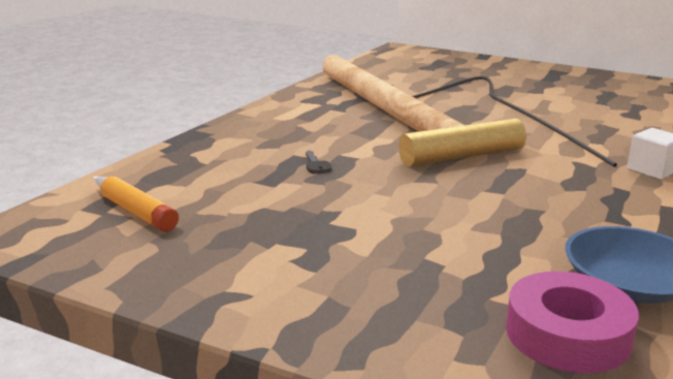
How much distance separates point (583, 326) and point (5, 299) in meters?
0.32

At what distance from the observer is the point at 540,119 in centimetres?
69.6

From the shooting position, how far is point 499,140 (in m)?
0.60

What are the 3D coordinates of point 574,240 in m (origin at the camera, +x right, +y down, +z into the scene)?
(0.144, 0.031, 0.435)

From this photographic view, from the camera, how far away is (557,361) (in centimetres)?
34.7

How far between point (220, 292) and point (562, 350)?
0.613 feet

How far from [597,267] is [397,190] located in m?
0.17

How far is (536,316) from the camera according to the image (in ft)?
1.17

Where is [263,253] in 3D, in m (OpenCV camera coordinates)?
(-0.045, 0.039, 0.455)

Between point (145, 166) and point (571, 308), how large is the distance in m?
0.35

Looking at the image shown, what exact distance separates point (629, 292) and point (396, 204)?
18.5cm

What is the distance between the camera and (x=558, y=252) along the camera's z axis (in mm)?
457

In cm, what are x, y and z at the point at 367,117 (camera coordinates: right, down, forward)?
(3.1, -7.0, 70.8)

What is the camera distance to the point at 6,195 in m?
2.75

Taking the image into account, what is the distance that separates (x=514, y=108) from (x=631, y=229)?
0.31 meters

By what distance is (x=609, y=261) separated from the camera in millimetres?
438

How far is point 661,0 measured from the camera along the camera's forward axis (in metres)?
0.89

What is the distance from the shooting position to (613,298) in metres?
0.37
